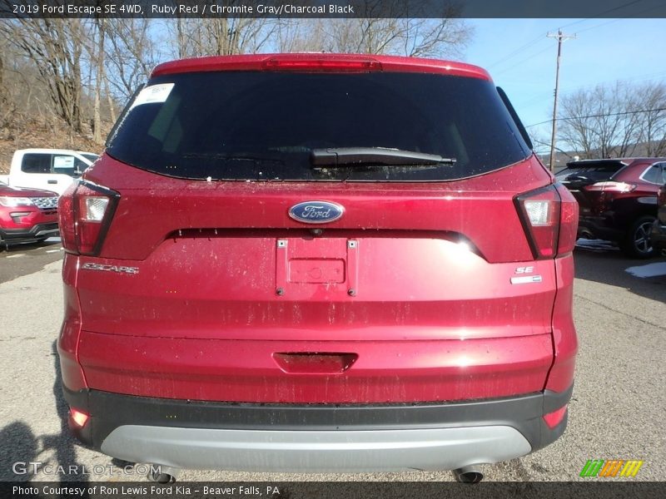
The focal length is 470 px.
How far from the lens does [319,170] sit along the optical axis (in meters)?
1.67

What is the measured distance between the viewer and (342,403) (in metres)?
1.67

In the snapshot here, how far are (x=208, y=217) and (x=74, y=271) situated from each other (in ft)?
1.87

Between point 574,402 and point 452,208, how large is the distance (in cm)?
222

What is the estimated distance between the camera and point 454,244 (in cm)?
167

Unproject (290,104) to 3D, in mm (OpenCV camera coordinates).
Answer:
(-168, -580, 1876)

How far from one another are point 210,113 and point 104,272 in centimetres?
73

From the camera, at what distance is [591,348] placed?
4.09m

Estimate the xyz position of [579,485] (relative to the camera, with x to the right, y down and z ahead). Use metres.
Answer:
(1.21, 1.15, 2.30)

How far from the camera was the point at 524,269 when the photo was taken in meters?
1.70

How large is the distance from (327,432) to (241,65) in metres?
1.47

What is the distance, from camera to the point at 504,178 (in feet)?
5.65

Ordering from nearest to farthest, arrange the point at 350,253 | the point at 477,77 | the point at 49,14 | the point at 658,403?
the point at 350,253 → the point at 477,77 → the point at 658,403 → the point at 49,14

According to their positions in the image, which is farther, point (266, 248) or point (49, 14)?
point (49, 14)

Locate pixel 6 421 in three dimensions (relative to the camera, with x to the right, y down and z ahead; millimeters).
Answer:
(-1958, 1030, 2816)

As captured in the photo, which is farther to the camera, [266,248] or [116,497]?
[116,497]

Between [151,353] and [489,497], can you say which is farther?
[489,497]

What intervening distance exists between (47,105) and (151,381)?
98.4 feet

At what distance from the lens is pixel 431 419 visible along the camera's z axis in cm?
166

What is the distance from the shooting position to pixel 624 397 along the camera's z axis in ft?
10.4

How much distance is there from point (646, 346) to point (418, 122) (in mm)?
3599

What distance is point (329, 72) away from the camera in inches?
75.7

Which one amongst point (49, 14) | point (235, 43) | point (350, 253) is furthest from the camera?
point (235, 43)
